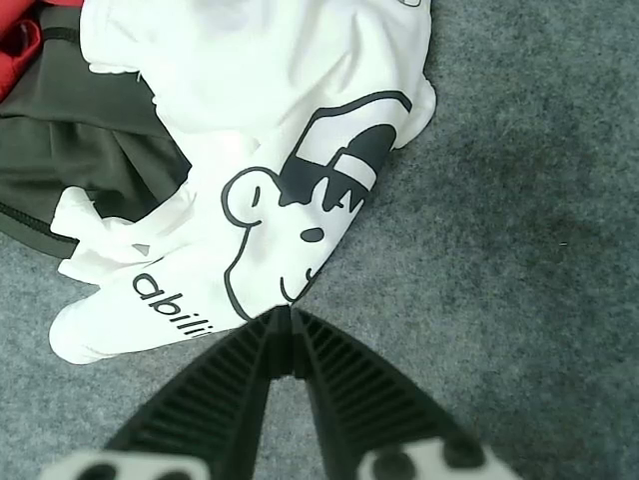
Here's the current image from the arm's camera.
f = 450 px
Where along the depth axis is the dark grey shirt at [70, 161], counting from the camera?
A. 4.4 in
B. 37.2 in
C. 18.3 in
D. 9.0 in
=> D. 9.0 in
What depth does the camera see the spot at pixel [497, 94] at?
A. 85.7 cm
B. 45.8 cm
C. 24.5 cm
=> C. 24.5 cm
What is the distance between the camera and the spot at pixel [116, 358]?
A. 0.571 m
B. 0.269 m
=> B. 0.269 m
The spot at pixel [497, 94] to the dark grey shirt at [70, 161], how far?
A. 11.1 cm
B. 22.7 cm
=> B. 22.7 cm
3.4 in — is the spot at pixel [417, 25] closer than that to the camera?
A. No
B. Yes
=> A. No
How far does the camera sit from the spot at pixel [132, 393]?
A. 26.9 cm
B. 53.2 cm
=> A. 26.9 cm
